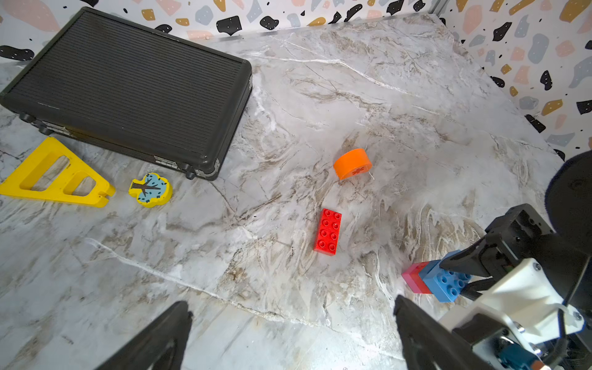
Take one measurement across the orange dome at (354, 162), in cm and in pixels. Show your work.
Actual size ≈ 6.0 cm
Edges: (335, 171), (367, 157)
Apparent size = √((367 - 335)² + (171 - 157)²) = 35 px
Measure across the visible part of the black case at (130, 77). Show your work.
Actual size ≈ 20.8 cm
Edges: (106, 149), (147, 27)
Apparent size = √((147 - 106)² + (149 - 27)²) = 129 px
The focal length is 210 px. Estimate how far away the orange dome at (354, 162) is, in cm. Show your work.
Depth = focal length × actual size / apparent size = 210 × 6.0 / 35 = 36.0 cm
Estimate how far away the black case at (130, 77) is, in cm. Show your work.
Depth = focal length × actual size / apparent size = 210 × 20.8 / 129 = 33.9 cm
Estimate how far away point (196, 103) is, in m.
0.321
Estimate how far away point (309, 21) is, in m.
0.560
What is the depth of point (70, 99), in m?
0.297
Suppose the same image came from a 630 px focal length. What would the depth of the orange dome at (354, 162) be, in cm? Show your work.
Depth = focal length × actual size / apparent size = 630 × 6.0 / 35 = 108.0 cm
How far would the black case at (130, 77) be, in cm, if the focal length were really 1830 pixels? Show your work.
Depth = focal length × actual size / apparent size = 1830 × 20.8 / 129 = 295.1 cm
